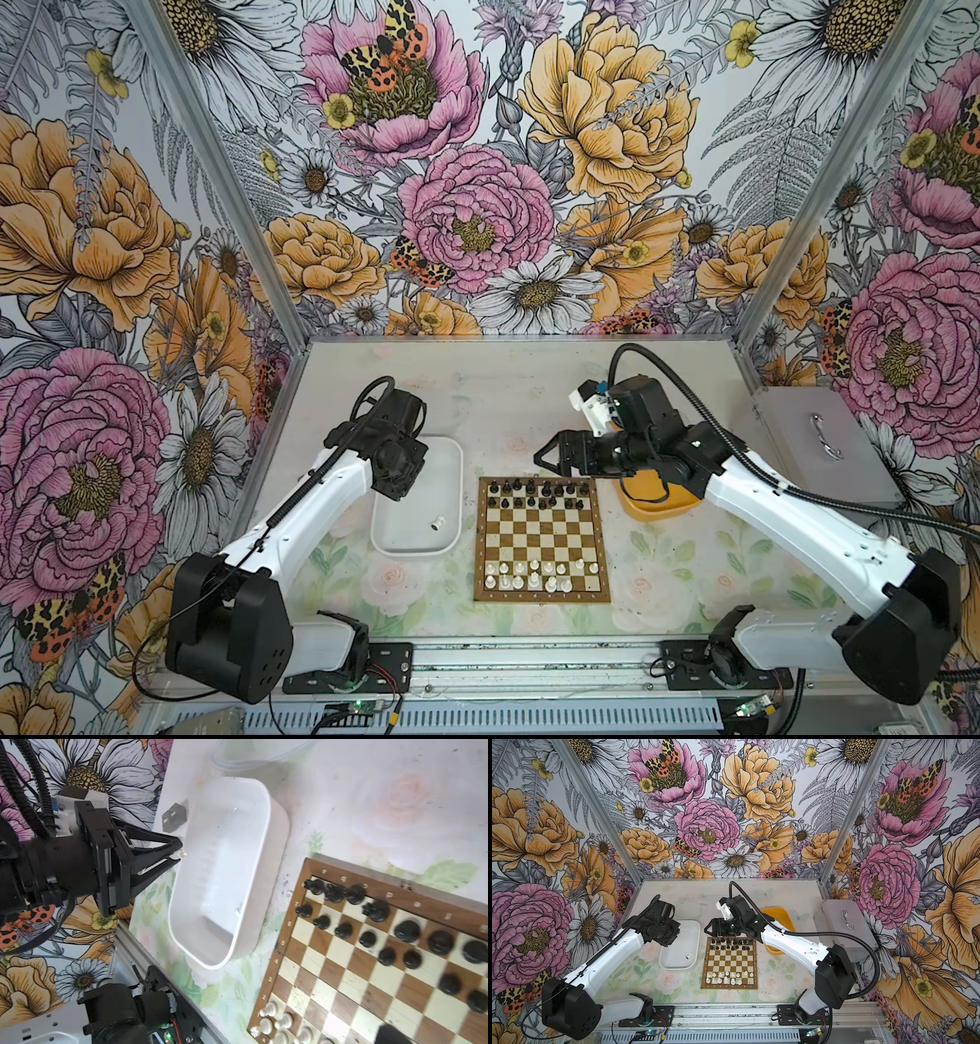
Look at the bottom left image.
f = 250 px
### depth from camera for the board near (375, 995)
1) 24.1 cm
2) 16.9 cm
1)

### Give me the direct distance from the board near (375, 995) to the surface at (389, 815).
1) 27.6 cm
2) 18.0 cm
2)

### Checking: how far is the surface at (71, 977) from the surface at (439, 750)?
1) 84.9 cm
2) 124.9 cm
1)

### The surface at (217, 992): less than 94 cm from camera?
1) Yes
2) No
1)

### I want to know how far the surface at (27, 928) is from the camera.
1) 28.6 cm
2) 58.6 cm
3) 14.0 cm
2)

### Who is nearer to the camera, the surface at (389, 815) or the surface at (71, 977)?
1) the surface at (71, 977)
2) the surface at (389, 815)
2)

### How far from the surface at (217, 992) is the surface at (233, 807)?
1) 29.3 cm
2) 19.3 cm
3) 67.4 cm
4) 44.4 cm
1)

